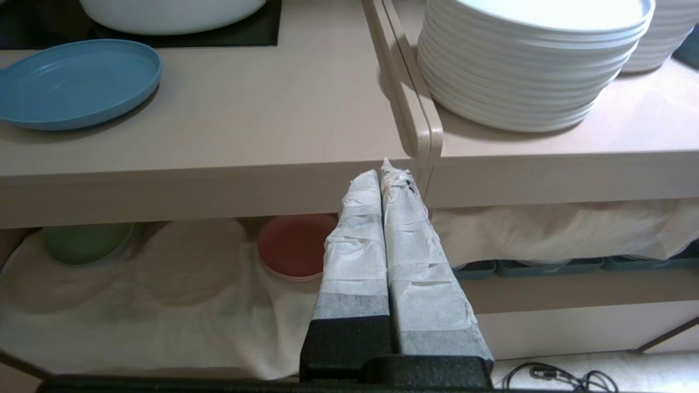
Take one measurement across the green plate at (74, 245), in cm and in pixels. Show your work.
Physical span ~ 17.3 cm
Edges: (45, 247), (125, 242)
Span in pixels = sqrt((125 - 45)**2 + (247 - 242)**2) = 80 px
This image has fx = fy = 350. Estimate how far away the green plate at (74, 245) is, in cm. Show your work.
Distance = focal length * physical span / span in pixels = 350 * 17.3 / 80 = 75.7 cm
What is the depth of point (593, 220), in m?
0.67
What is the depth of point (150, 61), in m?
0.46
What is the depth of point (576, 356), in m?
1.10
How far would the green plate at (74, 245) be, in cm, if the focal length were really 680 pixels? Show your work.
Distance = focal length * physical span / span in pixels = 680 * 17.3 / 80 = 147.1 cm
